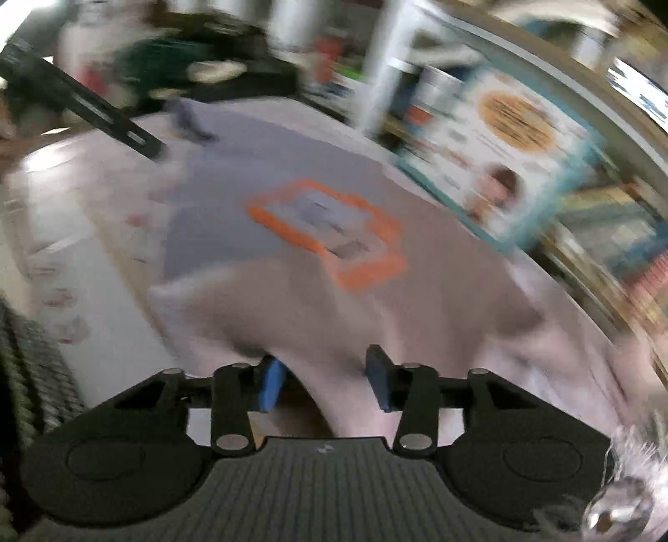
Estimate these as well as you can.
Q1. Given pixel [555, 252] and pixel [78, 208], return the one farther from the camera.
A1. pixel [555, 252]

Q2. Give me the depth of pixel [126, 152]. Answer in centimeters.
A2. 37.0 cm

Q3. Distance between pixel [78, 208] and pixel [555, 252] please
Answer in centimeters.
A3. 68.0 cm

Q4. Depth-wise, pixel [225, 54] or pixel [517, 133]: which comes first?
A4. pixel [517, 133]

